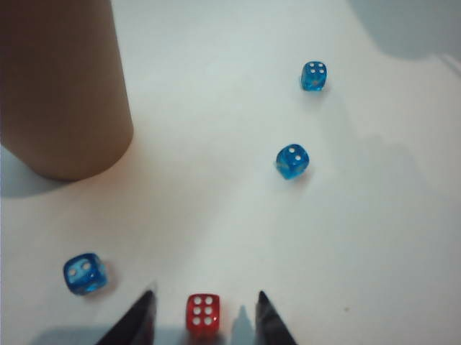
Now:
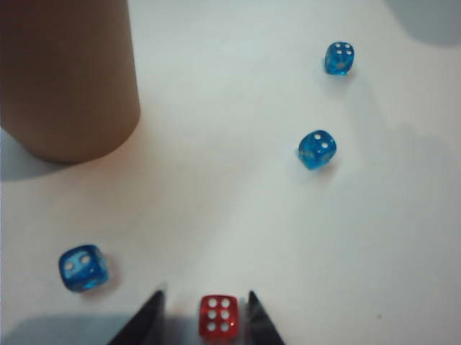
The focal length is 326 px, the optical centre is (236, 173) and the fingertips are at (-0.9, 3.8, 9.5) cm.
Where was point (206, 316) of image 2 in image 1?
[192, 312]
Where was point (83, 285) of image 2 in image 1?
[85, 289]
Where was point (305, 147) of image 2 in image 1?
[281, 160]
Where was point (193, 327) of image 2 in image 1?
[181, 323]
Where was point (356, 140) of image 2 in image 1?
[328, 151]
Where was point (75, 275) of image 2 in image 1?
[78, 280]
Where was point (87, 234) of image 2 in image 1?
[87, 243]
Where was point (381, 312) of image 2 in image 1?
[349, 306]
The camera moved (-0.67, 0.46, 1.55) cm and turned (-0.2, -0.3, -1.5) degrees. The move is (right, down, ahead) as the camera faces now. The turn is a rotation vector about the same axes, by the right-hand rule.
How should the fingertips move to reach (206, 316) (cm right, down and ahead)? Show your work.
In image 1: (192, 312)
Lens distortion: small
Without the rotation = (192, 312) rotated by (0.2, 0.3, 1.5) degrees = (190, 309)
Parallax in x = 190 - 206 = -16 px
Pixels from centre = 190 - 236 = -46 px
Depth = (focal length · move right - pixels from centre · move ahead) / parallax = (326 · (-0.67) - (-46) · 1.55) / (-16) = (-218.42 - (-71.3)) / (-16) = -147.12 / (-16) = 9.2 cm
Right of the camera = (x - centre x) · depth / focal length = (206 - 236) · 9.2 / 326 = -0.8 cm
Down from the camera = (y - centre y) · depth / focal length = (316 - 173) · 9.2 / 326 = 4.0 cm
From the fingertips = (right, down, depth) - fingertips = (-0.8, 4.0, 9.2) - (-0.9, 3.8, 9.5) = (0.1, 0.2, -0.3) cm
Between the fingers? yes
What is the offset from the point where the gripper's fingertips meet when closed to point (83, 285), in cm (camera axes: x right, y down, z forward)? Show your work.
In image 1: (85, 289)
Lens distortion: small
Without the rotation = (85, 289) rotated by (0.2, 0.3, 1.5) degrees = (84, 283)
Parallax in y = 283 - 285 = -2 px, too small to triangulate
Depth by eye ≈ 10.4 cm
Right of the camera = (x - centre x) · depth / focal length = (83 - 236) · 10.4 / 326 = -4.9 cm
Down from the camera = (y - centre y) · depth / focal length = (285 - 173) · 10.4 / 326 = 3.6 cm
From the fingertips = (right, down, depth) - fingertips = (-4.9, 3.6, 10.4) - (-0.9, 3.8, 9.5) = (-4.0, -0.2, 0.9) cm
Between the fingers? maybe
